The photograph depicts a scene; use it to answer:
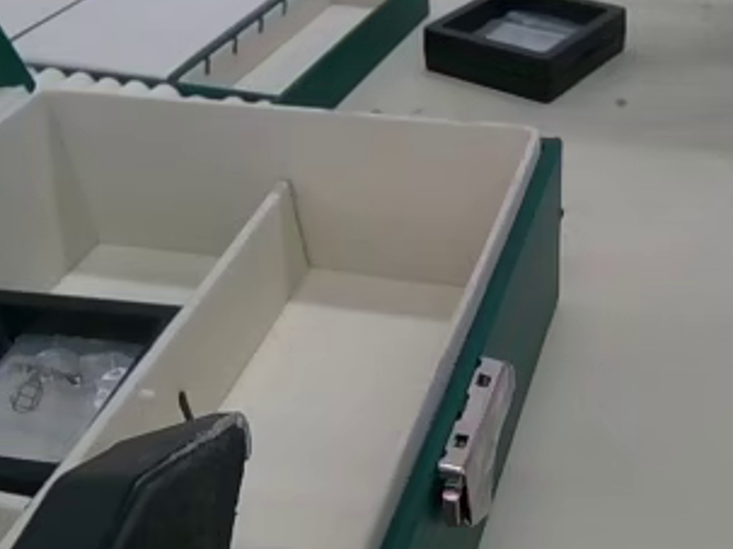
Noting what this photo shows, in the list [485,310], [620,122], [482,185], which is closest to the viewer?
[485,310]

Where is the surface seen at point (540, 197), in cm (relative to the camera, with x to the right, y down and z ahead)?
(4.5, -2.0, 24.4)

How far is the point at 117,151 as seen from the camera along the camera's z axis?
31.3 cm

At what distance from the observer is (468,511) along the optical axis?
0.17 m

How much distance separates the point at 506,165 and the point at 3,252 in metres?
0.15

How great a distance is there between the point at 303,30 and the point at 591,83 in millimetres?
149

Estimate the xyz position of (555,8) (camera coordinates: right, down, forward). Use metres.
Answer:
(0.089, -0.125, 0.450)

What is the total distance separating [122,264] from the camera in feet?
1.07

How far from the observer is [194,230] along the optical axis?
1.043 ft

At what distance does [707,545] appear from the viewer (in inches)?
8.31

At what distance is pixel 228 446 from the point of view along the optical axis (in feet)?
0.31

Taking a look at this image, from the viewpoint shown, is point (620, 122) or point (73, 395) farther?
point (620, 122)

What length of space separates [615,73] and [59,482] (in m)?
0.38

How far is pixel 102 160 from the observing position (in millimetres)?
317

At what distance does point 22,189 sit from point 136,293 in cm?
4.6

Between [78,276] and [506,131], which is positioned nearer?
[506,131]

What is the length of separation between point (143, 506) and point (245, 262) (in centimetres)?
20.5

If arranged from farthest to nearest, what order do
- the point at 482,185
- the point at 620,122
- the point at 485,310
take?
1. the point at 620,122
2. the point at 482,185
3. the point at 485,310

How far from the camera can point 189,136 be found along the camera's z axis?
0.982ft

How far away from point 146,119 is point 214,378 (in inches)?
3.43

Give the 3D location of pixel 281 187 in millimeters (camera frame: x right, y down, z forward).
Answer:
(-24, -26, 292)

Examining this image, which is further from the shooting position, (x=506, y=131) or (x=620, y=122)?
(x=620, y=122)

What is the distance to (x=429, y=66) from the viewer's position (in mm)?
438
